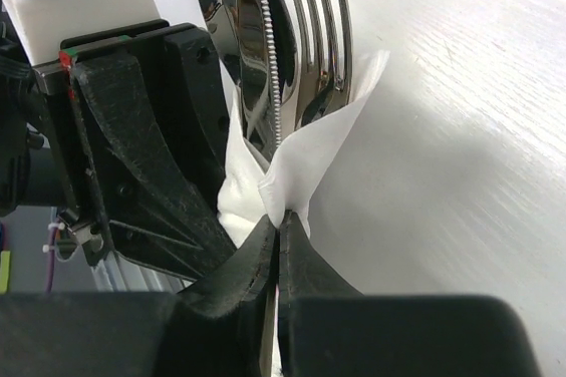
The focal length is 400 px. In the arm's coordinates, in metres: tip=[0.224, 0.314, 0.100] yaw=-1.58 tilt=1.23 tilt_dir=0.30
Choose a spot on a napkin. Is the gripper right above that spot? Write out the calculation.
Napkin: pixel (296, 187)
Spot straight below the gripper: (379, 233)
Error right in the picture ≈ 0.014 m (as if seen from straight overhead; perspective puts the point's pixel left of the landing spot)
Error up in the picture ≈ 0.010 m
Picture right, in the arm's axes = (cos(yaw), sin(yaw)) = (cos(-1.58), sin(-1.58)) = (-0.009, -1.000)
Picture up, in the arm's axes = (-sin(yaw), cos(yaw)) = (1.000, -0.009)
Move = error right * picture right + error up * picture up = 0.014 * (-0.009, -1.000) + 0.010 * (1.000, -0.009) = (0.010, -0.014) m
Target = tip + move = (0.224, 0.314) + (0.010, -0.014) = (0.234, 0.300) m
Length of the move = sqrt(0.010^2 + (-0.014)^2) = 0.017 m
Lined up (within 0.02 m)? 0.017 < 0.02, so yes
